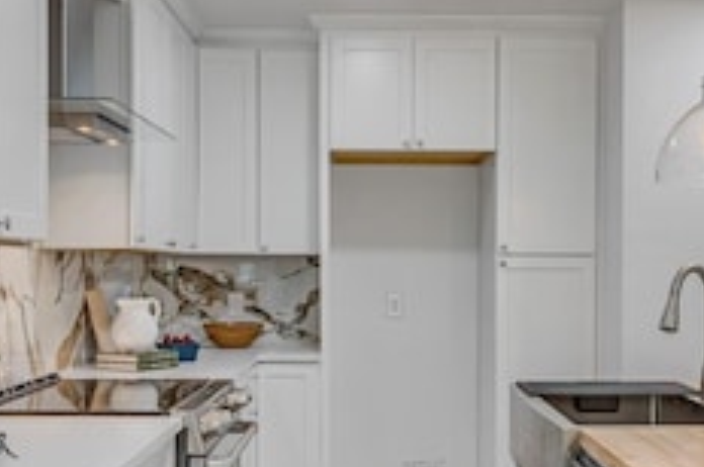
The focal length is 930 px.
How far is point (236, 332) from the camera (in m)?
4.43
